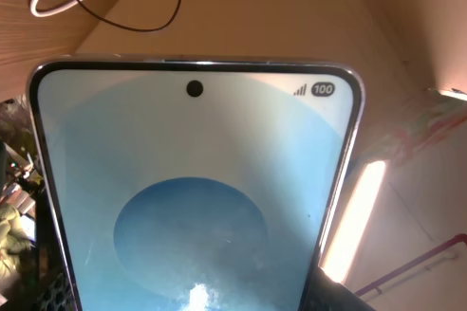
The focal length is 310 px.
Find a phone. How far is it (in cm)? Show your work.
Pixel: (194, 148)
Edge pixels: (50, 200), (334, 202)
Apparent size = √((334 − 50)² + (202 − 200)²) = 284 px
Physical size ≈ 6.6 cm
Distance from the camera = focal length × physical size / apparent size = 310 × 6.6 / 284 = 7.2 cm
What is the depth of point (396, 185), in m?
2.695
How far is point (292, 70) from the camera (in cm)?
5.9
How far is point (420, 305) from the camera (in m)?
2.305
